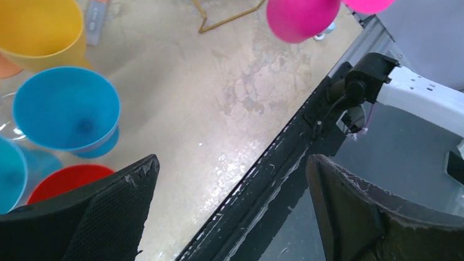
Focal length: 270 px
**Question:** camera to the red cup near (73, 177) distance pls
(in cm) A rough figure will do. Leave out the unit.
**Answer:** 27

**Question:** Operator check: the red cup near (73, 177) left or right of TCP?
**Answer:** left

